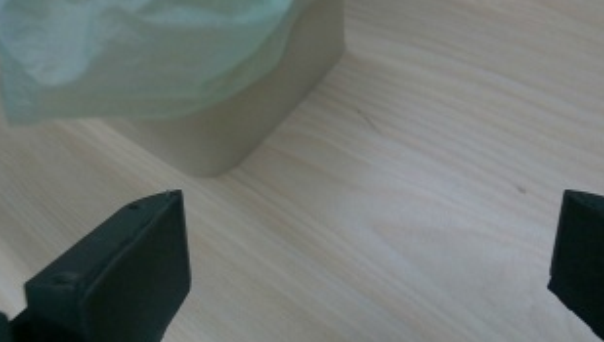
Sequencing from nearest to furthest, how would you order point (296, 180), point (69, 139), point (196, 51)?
point (196, 51), point (296, 180), point (69, 139)

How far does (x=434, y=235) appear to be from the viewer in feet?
0.651

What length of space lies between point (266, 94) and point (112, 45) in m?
0.100

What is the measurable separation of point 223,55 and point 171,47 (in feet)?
0.056

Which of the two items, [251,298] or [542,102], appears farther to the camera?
[542,102]

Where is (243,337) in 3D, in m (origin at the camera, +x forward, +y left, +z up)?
(0.187, 0.026, -0.073)

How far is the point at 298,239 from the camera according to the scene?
0.209 metres

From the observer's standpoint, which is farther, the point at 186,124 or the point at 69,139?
the point at 69,139

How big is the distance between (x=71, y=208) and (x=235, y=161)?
3.70 inches

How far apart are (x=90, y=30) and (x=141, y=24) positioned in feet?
0.053

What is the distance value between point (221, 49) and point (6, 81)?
7.2cm

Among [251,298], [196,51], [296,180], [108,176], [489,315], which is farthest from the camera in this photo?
[108,176]

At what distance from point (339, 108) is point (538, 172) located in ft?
0.375

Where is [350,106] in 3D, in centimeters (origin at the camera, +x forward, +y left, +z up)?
(25.1, -2.9, 3.8)

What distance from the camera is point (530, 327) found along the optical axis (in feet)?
0.555

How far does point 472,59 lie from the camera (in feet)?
0.843

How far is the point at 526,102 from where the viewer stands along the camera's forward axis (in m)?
0.232

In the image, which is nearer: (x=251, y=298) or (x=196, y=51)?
(x=196, y=51)

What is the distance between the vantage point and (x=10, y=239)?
237 millimetres

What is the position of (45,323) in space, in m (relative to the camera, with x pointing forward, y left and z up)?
(0.061, 0.036, -0.021)

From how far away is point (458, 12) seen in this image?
0.283m

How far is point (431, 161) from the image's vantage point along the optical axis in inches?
8.72

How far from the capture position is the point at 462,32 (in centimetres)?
27.2
